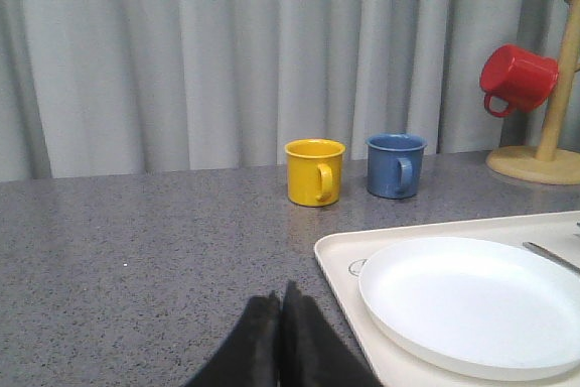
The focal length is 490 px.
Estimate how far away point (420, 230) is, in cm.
54.2
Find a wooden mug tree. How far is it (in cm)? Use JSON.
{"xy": [550, 111], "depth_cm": 71.3}
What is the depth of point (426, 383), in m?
0.339
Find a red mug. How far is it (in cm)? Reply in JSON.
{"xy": [518, 77], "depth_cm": 65.6}
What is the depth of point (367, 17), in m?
0.724
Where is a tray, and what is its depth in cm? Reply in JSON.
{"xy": [348, 272], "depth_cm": 47.6}
